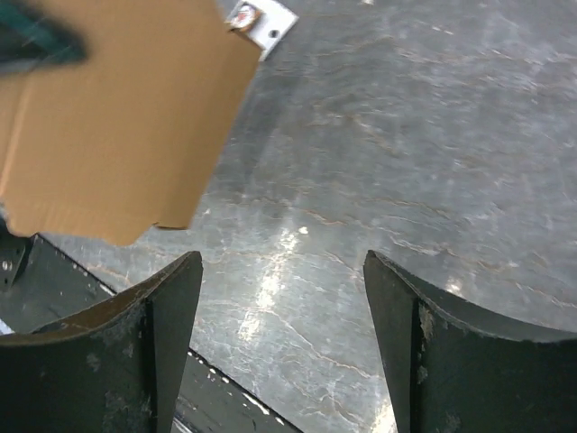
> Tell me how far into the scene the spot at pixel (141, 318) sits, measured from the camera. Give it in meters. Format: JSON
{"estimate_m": 0.088}
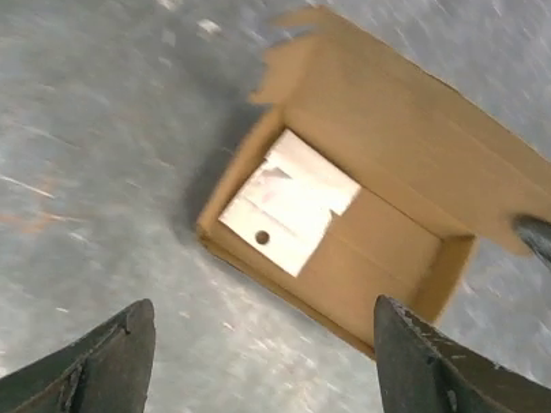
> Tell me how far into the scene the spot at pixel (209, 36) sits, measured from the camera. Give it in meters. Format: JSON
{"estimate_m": 0.293}
